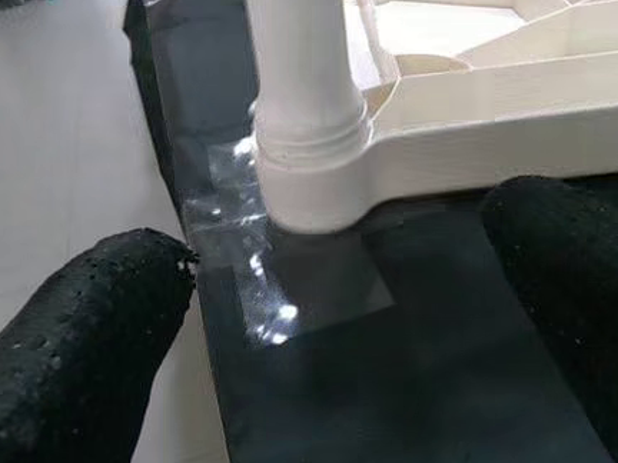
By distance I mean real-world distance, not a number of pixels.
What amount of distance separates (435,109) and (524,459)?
15.3cm

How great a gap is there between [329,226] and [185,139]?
0.128 metres

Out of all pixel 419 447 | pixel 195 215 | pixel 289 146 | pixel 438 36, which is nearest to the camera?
pixel 419 447

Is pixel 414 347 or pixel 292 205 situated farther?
pixel 292 205

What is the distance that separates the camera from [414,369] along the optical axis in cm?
19.8

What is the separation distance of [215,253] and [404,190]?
0.088m

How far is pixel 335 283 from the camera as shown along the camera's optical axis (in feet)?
0.767

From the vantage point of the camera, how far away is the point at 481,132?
241 millimetres

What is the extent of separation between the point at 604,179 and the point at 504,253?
0.630ft

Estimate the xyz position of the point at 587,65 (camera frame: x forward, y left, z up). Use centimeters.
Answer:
(25.7, -12.4, 7.5)

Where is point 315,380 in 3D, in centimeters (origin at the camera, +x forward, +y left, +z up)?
(20.0, -0.2, -4.9)

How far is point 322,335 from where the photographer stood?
215 millimetres

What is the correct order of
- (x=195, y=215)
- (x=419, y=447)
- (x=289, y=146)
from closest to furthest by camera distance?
(x=419, y=447) → (x=289, y=146) → (x=195, y=215)

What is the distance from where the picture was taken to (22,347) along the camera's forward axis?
0.218 feet

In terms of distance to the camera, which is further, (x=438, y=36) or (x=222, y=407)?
(x=438, y=36)

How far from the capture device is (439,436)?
178 mm

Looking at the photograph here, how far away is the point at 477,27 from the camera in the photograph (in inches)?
15.11

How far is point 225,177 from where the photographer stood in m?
0.304

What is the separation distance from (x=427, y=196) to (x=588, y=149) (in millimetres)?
71

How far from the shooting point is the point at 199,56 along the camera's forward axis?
1.433 ft

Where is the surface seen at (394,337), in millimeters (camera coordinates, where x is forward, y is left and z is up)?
(209, -30, -37)

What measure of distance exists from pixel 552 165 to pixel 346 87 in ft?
0.326

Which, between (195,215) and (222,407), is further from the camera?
(195,215)
